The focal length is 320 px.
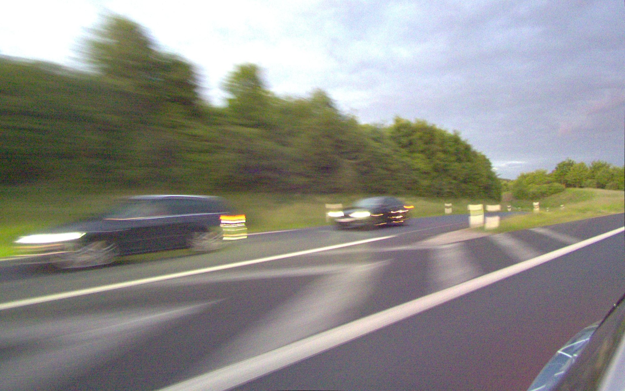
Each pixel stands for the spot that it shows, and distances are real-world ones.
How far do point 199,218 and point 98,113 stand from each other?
35.9ft

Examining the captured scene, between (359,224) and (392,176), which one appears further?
(392,176)

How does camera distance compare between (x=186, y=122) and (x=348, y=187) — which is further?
(x=348, y=187)

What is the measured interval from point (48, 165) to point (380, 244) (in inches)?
524

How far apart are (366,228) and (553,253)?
7.12 m

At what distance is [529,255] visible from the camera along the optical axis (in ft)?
25.3

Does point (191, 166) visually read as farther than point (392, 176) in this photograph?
No

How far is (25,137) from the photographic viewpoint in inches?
493

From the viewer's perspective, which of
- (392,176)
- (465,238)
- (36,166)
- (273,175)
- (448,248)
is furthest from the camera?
(392,176)

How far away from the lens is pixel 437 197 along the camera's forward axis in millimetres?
39896

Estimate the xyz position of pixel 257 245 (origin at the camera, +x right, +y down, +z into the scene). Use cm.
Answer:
(-150, 151, 949)

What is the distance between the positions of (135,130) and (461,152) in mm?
48376

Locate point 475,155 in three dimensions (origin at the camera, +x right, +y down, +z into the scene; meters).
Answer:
(31.44, -6.47, 60.73)

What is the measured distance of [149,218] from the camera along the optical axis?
734 cm

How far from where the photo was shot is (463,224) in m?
15.5

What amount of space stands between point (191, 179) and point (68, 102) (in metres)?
6.29

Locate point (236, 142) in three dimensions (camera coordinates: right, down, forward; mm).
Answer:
(-4266, -2794, 19198)

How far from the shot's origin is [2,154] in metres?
13.2

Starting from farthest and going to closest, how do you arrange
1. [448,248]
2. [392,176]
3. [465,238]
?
[392,176]
[465,238]
[448,248]

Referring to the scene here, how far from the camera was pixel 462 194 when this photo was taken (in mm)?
49959

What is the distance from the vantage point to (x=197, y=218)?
807 cm

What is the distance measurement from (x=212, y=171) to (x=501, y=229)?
47.5ft

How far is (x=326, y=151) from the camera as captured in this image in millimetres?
25337
